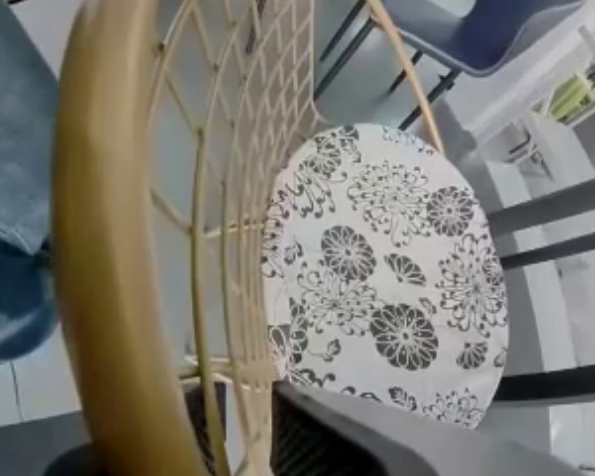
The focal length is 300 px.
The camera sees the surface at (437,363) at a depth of 314 mm.
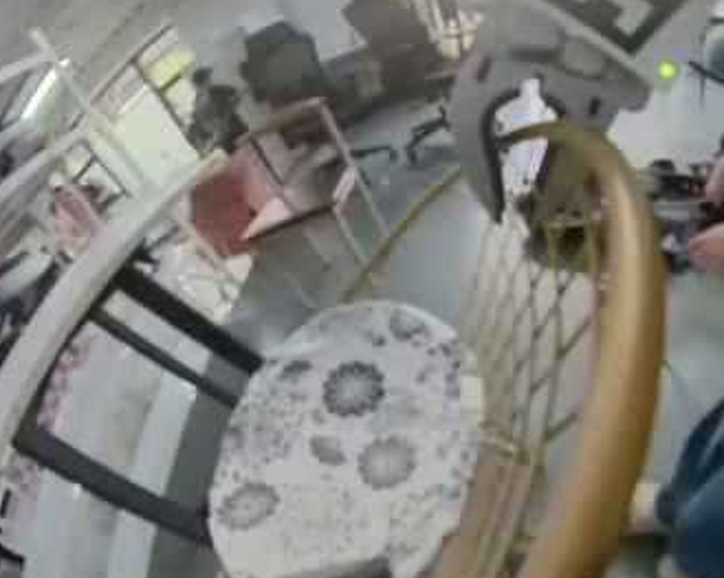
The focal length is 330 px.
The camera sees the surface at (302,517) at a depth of 333 mm.
